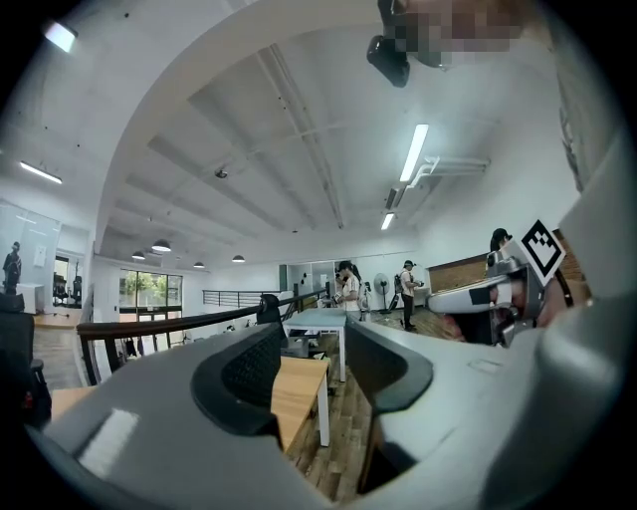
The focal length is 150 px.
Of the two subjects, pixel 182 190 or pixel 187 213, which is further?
pixel 187 213

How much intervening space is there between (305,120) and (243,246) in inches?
245.35

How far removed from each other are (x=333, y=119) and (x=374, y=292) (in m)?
5.417

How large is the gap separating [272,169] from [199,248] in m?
5.910

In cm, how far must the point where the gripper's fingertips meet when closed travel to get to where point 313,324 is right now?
185.6

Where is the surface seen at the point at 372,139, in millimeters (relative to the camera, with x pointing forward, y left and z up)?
(2156, -1004, 1972)

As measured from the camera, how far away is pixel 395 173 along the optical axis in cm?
295.2

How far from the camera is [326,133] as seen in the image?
2077 mm

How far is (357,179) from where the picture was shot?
3.251 m

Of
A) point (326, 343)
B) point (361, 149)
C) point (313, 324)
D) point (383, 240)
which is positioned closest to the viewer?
point (313, 324)

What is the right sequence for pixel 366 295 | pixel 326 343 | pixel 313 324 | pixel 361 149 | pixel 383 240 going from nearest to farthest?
pixel 313 324 → pixel 366 295 → pixel 361 149 → pixel 326 343 → pixel 383 240

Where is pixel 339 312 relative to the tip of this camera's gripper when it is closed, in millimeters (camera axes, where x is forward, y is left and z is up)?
(2217, -395, -913)

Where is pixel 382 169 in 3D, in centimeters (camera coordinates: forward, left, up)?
(288.1, -148.2, 182.6)

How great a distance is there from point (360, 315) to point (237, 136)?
348.6 centimetres

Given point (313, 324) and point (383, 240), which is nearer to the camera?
point (313, 324)

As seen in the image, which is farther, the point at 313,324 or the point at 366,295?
the point at 366,295

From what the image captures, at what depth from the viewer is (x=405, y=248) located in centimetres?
537.1

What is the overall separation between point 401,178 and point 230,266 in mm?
7519

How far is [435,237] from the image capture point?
13.556 feet

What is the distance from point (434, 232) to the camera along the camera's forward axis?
415.9 centimetres

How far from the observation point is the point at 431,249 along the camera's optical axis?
4.426 metres

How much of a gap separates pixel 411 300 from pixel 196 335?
31.005 ft

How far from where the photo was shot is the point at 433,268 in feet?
14.508

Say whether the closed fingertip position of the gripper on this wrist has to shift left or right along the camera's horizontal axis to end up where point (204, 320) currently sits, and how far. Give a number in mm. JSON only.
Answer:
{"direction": "left", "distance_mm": 843}

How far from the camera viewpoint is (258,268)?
255.04 inches

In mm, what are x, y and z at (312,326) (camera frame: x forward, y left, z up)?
(1703, 37, -885)

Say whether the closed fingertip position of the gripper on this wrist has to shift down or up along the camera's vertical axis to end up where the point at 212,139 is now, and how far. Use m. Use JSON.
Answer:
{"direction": "up", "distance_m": 2.087}
